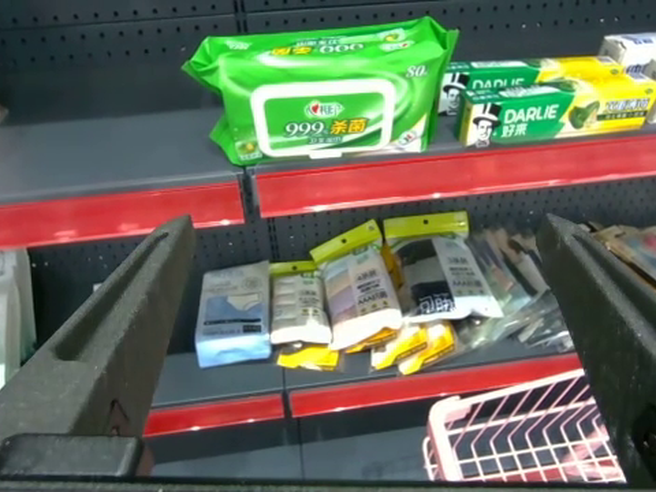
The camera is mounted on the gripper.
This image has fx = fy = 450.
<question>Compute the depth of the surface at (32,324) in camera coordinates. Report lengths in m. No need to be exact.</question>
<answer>0.76 meters, roughly.</answer>
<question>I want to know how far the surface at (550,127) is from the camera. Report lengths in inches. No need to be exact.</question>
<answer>Somewhere near 17 inches.</answer>
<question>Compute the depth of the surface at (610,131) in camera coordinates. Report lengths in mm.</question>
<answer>449 millimeters or so.</answer>
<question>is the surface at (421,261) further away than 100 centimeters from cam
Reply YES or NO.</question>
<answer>NO</answer>
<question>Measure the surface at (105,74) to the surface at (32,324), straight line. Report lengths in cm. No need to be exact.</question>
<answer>Estimated: 45 centimeters.</answer>
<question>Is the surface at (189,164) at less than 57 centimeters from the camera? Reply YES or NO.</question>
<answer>YES</answer>
